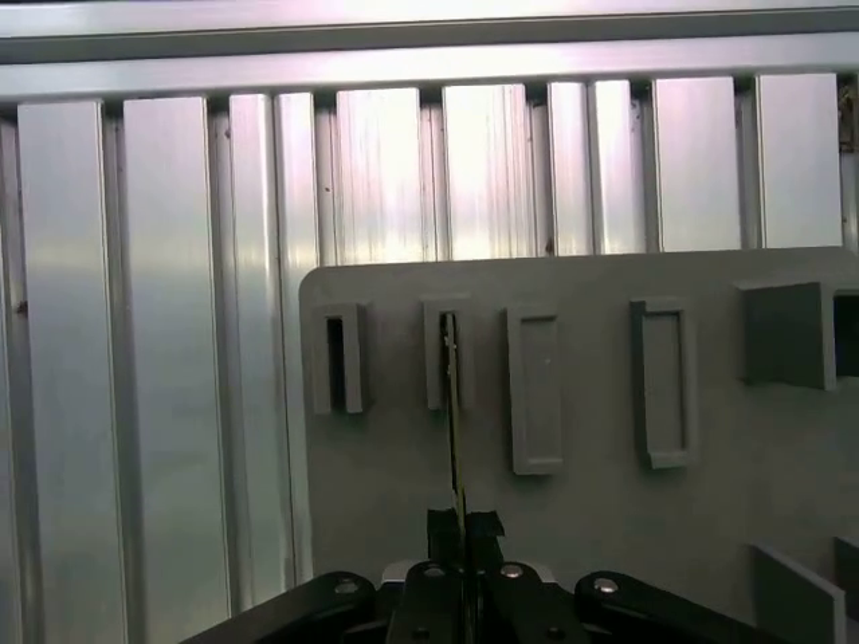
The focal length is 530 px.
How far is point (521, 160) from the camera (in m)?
0.20
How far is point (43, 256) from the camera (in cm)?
20.0
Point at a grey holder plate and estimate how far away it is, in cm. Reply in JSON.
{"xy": [624, 448], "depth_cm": 19.3}
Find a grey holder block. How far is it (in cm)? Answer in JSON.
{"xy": [663, 332], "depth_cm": 18.4}
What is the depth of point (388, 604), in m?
0.10
